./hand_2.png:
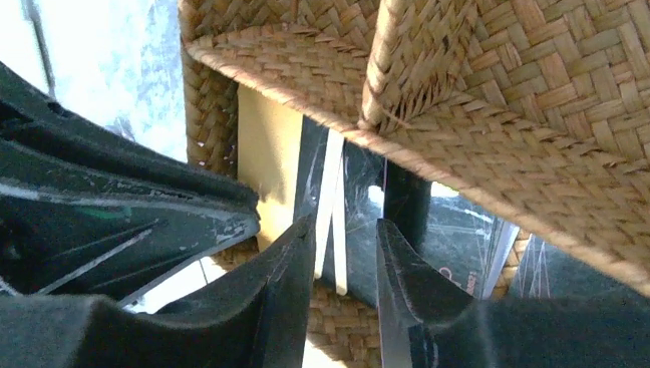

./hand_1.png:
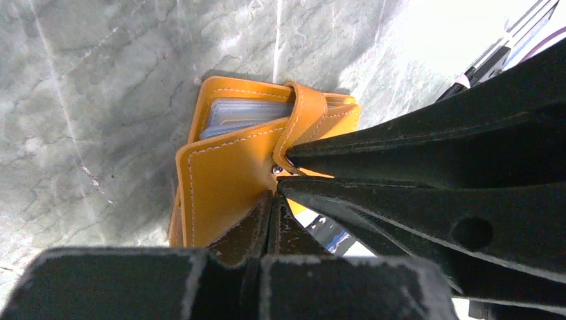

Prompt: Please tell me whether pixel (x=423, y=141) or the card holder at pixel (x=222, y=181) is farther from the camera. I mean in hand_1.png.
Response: the card holder at pixel (x=222, y=181)

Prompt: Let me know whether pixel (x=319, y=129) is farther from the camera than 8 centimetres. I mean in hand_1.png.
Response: yes

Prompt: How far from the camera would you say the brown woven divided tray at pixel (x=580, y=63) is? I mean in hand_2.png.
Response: 12.8 centimetres

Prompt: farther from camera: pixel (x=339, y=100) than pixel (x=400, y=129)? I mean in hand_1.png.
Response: yes

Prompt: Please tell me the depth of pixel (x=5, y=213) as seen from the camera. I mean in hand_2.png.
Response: 14.8 centimetres

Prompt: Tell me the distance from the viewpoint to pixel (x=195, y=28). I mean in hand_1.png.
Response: 9.7 centimetres

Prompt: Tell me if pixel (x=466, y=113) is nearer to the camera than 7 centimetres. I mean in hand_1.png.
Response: no

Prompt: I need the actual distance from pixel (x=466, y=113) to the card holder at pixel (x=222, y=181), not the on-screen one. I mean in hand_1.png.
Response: 8.5 centimetres

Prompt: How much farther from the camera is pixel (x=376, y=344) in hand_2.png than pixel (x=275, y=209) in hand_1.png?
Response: 6.3 centimetres

